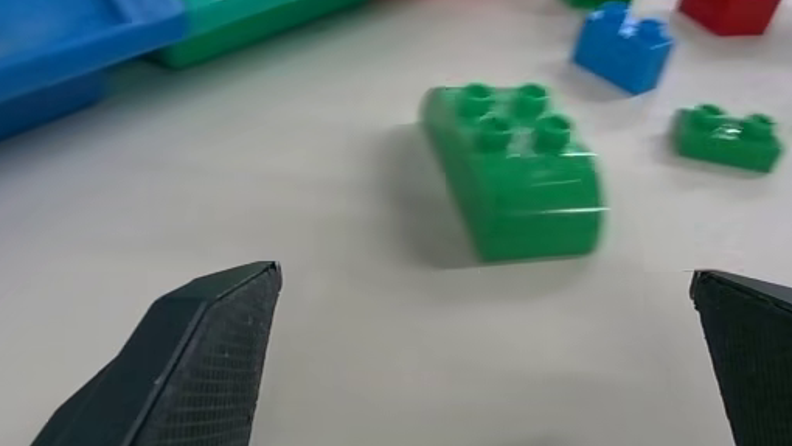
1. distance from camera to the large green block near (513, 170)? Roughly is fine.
15 centimeters
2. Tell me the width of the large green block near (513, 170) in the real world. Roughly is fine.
4 centimeters
